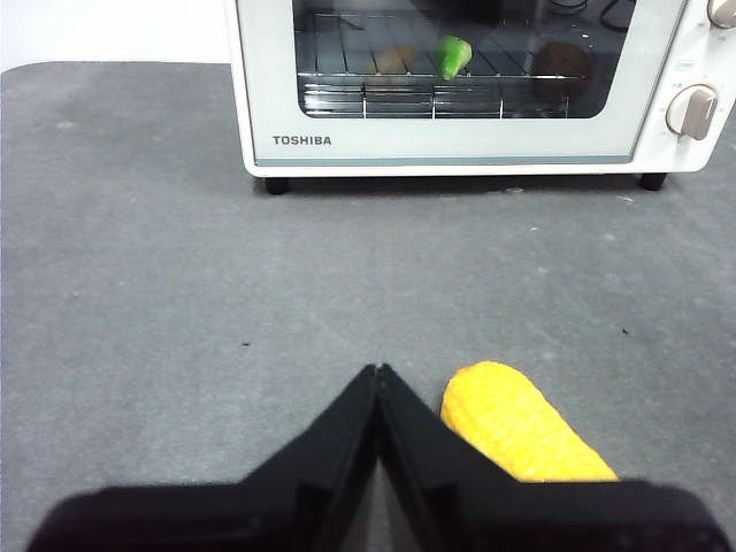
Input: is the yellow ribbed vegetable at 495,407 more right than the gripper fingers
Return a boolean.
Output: True
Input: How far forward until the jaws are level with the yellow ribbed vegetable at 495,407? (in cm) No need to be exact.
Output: 7
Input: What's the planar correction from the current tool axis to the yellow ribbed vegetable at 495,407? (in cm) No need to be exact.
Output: right by 5, then down by 5
